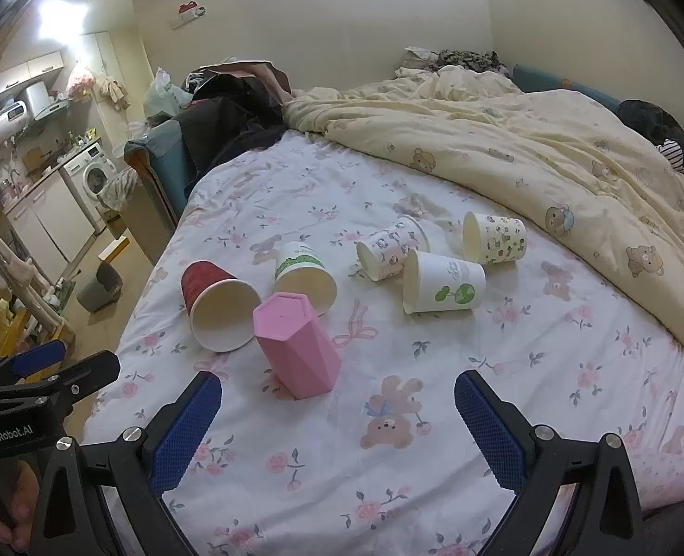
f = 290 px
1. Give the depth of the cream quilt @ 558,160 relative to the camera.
about 0.419 m
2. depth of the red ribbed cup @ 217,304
about 0.280 m
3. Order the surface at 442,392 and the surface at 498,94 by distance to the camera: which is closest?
the surface at 442,392
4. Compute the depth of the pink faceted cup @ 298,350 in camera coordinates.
about 0.214 m
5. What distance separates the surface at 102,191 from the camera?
about 0.677 m
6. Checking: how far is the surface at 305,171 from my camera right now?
about 0.610 m
